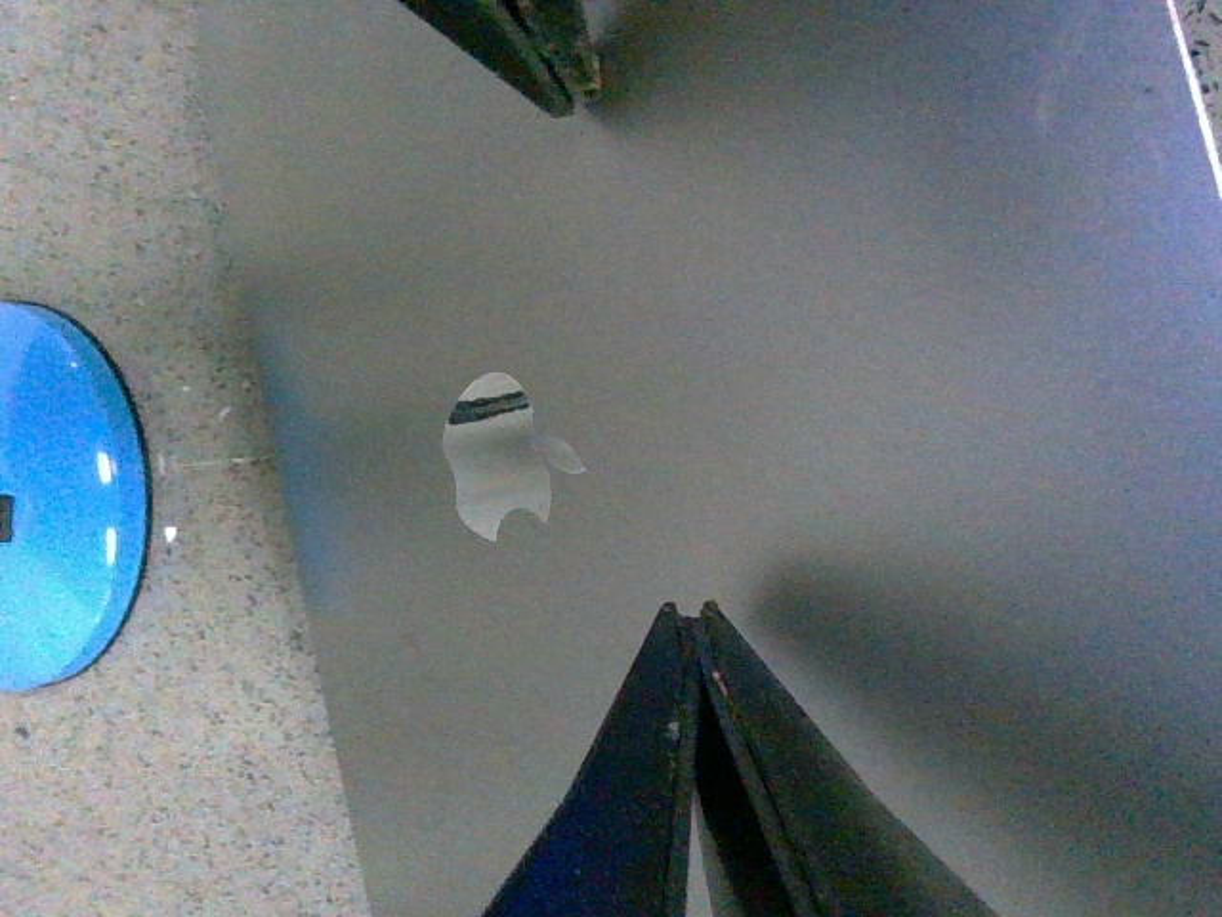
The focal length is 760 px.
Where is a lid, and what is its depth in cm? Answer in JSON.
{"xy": [73, 472], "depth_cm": 24.0}
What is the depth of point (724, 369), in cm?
11.2
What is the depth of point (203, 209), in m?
0.238
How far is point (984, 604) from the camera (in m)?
0.090
